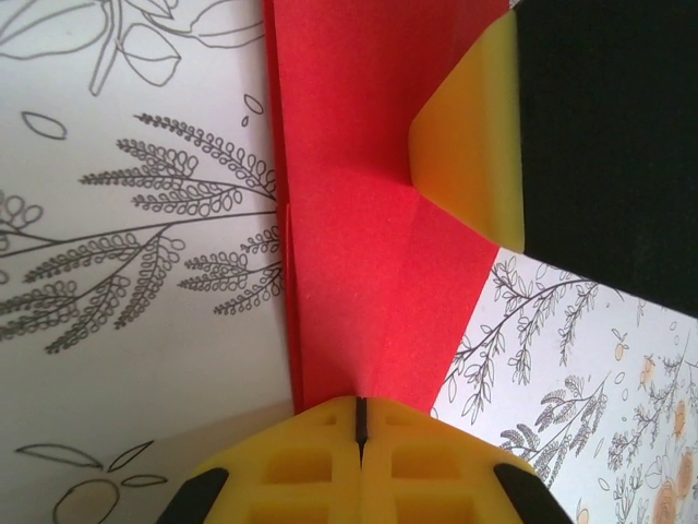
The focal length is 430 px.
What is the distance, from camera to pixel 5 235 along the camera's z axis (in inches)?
2.34

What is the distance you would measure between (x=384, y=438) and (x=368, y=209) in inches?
1.95

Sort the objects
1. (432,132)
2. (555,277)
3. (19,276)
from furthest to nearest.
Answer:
(555,277) → (432,132) → (19,276)

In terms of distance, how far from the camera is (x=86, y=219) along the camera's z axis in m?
0.065

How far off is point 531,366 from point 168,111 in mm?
135

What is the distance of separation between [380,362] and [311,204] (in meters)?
0.041

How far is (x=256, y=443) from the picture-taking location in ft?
0.231

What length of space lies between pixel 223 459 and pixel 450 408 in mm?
73

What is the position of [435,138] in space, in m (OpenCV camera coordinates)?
(0.017, -0.025, 0.085)

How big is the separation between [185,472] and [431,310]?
0.068 metres

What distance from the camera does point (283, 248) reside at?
0.285ft

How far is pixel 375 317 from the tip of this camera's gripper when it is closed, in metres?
0.023

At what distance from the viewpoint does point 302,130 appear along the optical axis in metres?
0.088

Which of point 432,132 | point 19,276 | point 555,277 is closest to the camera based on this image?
point 19,276

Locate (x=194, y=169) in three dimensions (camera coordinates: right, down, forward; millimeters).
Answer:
(-28, -17, 76)

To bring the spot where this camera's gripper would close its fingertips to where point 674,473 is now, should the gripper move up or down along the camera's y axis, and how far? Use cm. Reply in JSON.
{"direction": "down", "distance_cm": 8.9}

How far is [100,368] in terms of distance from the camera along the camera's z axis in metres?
0.067

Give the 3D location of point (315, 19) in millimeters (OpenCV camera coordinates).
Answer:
(-8, -50, 87)

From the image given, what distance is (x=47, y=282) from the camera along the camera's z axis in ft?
0.205

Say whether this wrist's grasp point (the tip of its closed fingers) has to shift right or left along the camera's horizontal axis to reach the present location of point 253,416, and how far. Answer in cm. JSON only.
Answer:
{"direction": "left", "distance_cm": 2.1}

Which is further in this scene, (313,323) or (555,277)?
(555,277)

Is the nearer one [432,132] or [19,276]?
[19,276]

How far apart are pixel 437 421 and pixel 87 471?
58mm

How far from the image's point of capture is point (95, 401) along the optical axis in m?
0.066

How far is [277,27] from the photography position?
0.272 ft

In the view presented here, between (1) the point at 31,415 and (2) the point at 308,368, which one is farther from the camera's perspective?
(2) the point at 308,368

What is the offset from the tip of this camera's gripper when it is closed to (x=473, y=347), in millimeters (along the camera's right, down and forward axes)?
(34, -9, 33)
